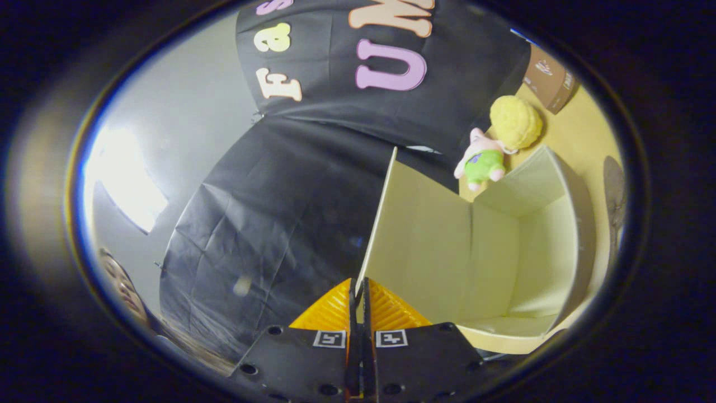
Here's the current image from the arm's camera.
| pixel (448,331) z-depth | 6 centimeters |
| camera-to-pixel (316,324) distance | 8 centimeters |
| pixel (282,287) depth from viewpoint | 56 centimeters |
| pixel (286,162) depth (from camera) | 80 centimeters |
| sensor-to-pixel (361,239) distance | 69 centimeters |
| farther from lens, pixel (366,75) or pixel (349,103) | pixel (349,103) |
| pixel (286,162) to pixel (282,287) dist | 64 centimeters |
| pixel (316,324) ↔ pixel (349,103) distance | 102 centimeters |
